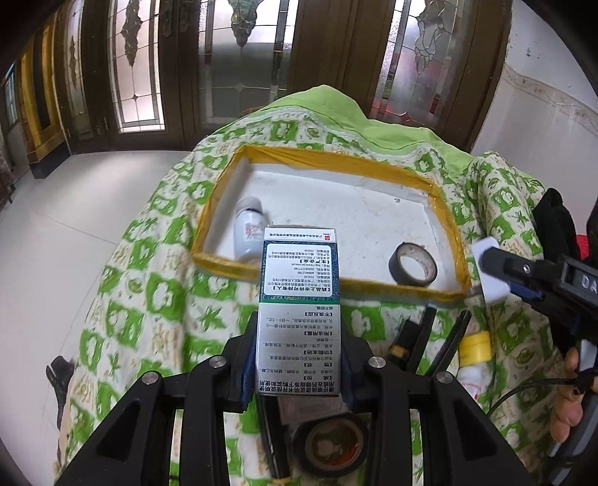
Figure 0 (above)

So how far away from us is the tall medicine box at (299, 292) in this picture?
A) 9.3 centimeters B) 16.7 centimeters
A
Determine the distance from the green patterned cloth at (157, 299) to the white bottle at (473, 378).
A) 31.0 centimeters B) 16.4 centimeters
A
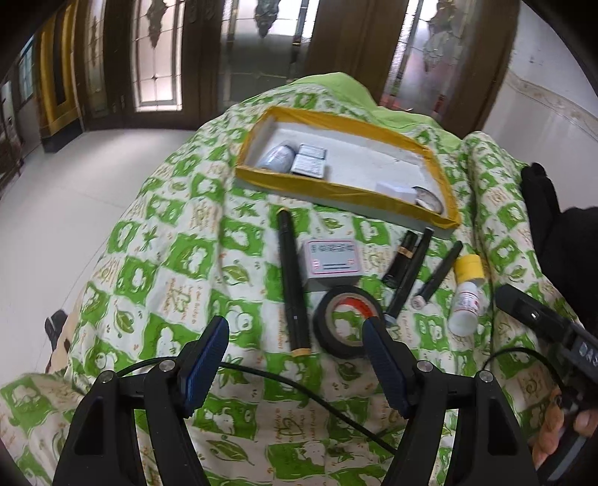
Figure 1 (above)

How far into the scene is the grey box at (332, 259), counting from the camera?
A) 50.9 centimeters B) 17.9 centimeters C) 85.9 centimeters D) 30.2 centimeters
B
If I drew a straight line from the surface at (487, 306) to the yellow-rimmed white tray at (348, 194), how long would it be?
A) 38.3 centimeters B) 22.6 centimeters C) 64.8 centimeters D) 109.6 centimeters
B
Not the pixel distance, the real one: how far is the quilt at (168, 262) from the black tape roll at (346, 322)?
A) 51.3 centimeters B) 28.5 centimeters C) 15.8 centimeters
C
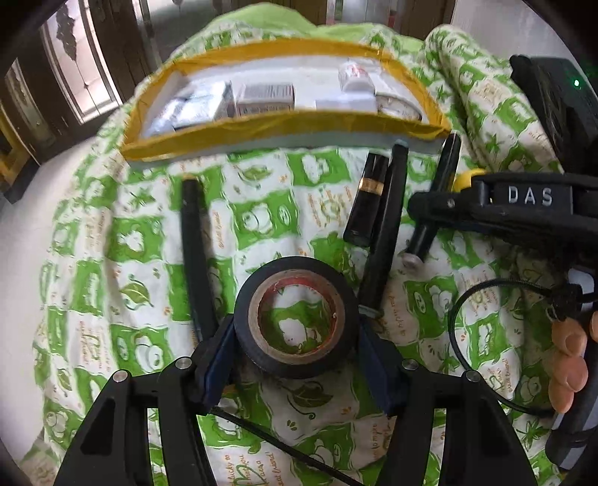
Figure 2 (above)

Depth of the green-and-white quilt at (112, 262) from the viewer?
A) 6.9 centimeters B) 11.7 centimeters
B
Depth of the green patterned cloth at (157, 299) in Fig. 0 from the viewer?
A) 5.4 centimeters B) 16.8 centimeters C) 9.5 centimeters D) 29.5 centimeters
B
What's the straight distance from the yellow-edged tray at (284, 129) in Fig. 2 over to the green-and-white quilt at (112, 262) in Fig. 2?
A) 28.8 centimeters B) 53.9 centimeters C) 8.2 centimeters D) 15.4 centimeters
D
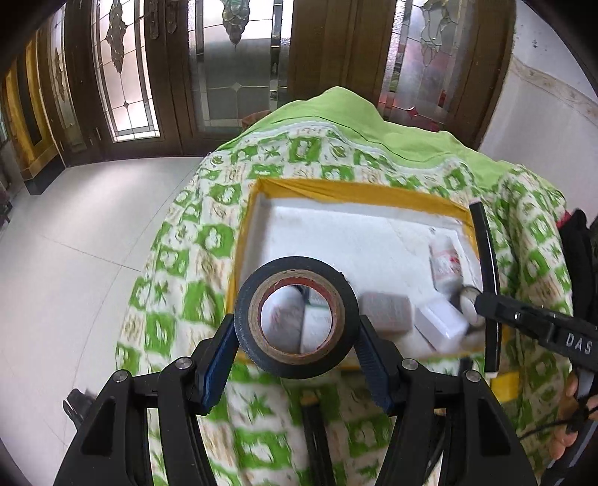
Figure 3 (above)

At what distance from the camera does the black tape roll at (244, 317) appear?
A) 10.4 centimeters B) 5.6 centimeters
A
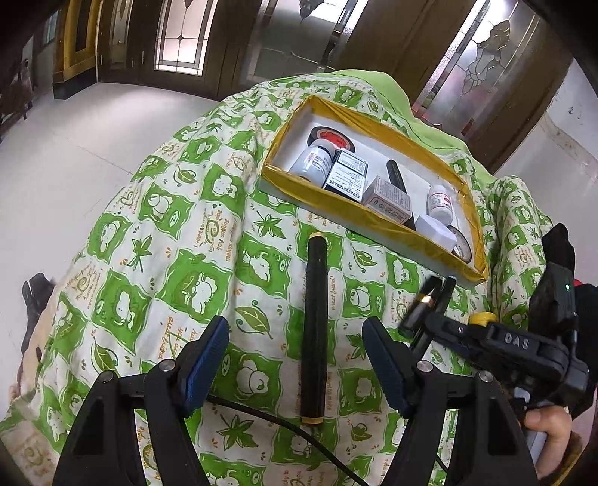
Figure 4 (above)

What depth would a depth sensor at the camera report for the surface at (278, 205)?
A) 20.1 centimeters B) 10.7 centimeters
A
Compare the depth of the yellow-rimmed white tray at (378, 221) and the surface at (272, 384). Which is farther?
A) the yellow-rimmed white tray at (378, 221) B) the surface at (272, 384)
A
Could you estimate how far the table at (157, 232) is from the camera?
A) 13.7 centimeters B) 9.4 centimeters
A
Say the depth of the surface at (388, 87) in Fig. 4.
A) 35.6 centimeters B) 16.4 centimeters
A
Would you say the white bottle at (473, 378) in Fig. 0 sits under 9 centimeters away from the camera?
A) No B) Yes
A
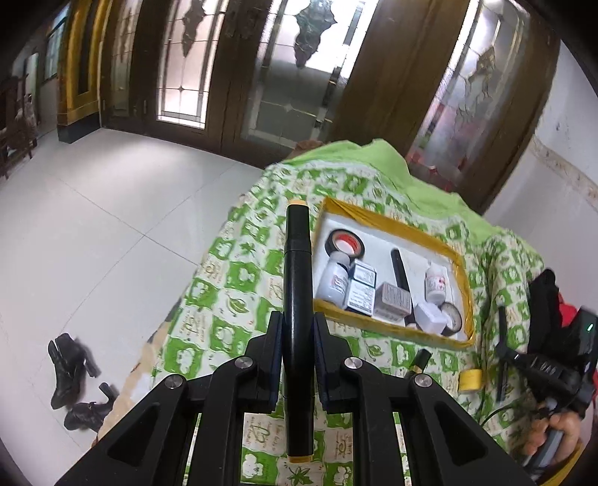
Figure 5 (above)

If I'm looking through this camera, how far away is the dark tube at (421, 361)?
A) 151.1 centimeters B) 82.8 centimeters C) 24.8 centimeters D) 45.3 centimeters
C
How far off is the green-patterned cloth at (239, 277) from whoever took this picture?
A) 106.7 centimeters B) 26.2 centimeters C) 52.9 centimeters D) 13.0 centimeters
B
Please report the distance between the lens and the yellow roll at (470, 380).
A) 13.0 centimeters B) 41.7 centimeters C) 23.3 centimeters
C
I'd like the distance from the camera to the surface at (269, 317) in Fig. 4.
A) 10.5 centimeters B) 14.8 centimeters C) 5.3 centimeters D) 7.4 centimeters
B
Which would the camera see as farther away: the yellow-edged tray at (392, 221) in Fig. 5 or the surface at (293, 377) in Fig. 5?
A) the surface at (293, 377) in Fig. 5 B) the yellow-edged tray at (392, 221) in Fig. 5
B
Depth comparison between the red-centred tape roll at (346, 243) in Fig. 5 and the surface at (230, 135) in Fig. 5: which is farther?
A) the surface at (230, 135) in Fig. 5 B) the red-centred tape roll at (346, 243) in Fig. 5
A
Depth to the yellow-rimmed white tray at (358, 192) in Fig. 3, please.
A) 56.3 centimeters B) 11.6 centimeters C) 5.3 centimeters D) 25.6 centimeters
D
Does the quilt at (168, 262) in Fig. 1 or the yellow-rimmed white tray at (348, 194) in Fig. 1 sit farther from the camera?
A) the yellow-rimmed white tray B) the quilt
A
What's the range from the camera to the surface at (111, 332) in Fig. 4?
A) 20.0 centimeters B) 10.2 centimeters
B
